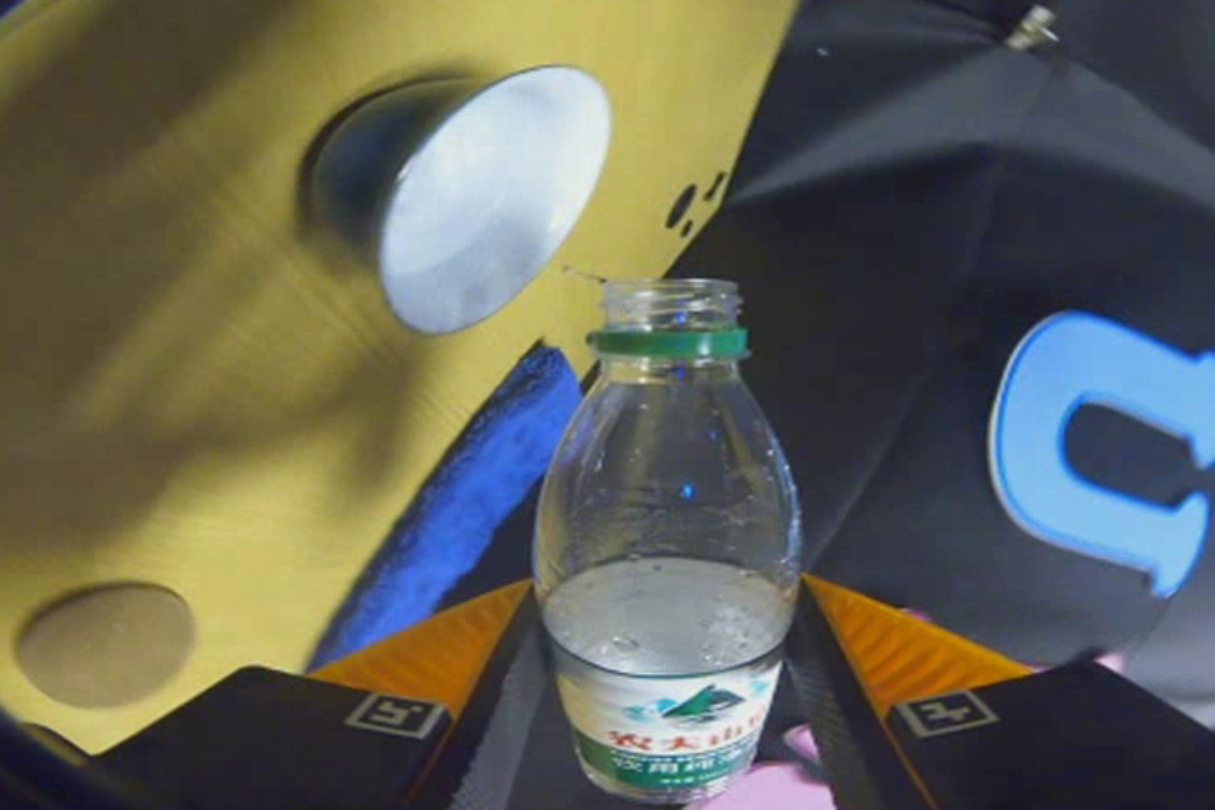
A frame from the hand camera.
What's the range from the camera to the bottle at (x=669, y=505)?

The bottle at (x=669, y=505) sits about 115 millimeters away.

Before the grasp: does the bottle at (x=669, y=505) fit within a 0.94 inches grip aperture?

Nope.

